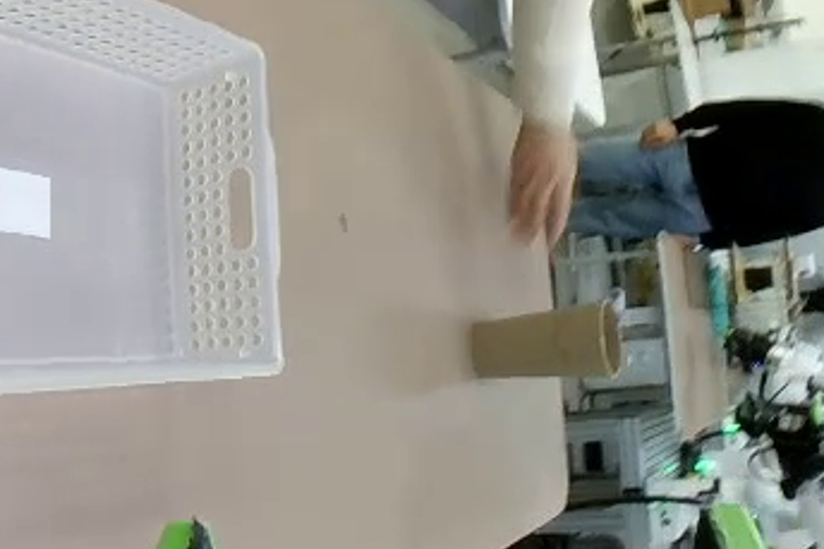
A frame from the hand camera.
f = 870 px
what depth is the tan cup at
I need it in m.
Answer: 0.934 m
the depth at the white perforated plastic basket? I need it in m.
Answer: 0.455 m
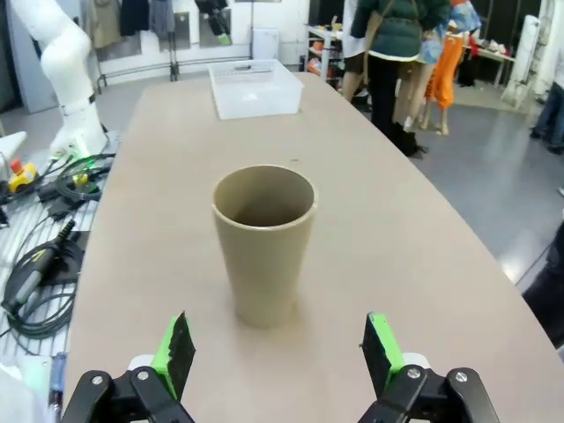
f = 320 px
what depth is the white perforated plastic basket at
I need it in m.
Answer: 0.924 m
the depth at the tan cup? I need it in m.
Answer: 0.308 m
